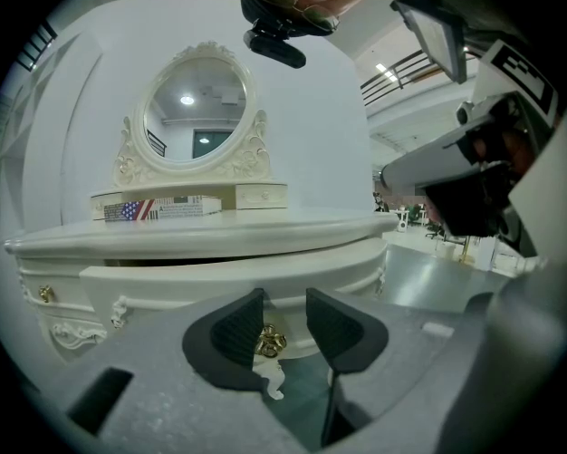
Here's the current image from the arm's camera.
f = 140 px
Of the point at [366, 256] and the drawer seen at [221, 278], the more distant from the viewpoint is the point at [366, 256].
From the viewpoint, the point at [214, 116] is farther than the point at [186, 249] by approximately 2.798 metres.
Along the camera's viewing axis, the point at [317, 160] is 0.634 metres out.
In this photo, of the point at [308, 313] and the point at [341, 311], the one closer to the camera is the point at [341, 311].
